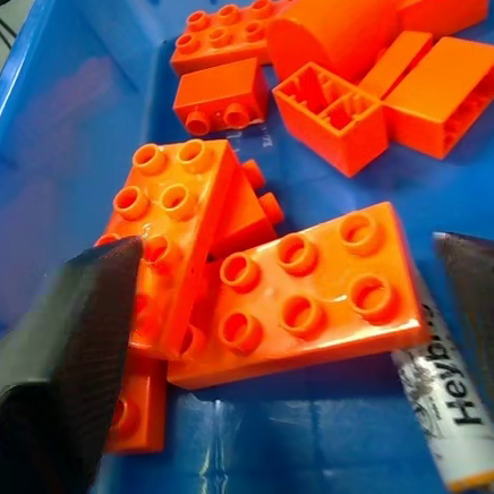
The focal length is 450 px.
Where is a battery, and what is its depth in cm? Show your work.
Position in the image: (449, 403)
Endpoints: (413, 408), (469, 379)
Size in the image = sqrt((469 - 413)^2 + (408 - 379)^2) = 63 px
Real size: about 1.3 cm
Distance from the camera = focal length * real size / size in the image = 450 * 1.3 / 63 = 9.3 cm
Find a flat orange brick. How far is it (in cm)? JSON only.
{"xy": [301, 289], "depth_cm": 10.4}
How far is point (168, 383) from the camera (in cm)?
12.2
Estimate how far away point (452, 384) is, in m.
0.091
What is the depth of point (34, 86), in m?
0.137
